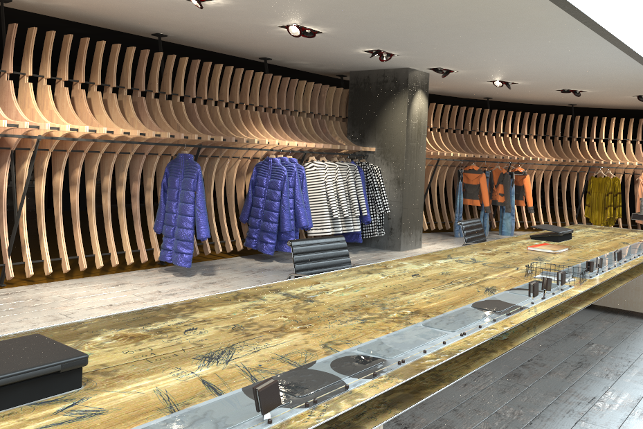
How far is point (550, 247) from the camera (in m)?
4.57
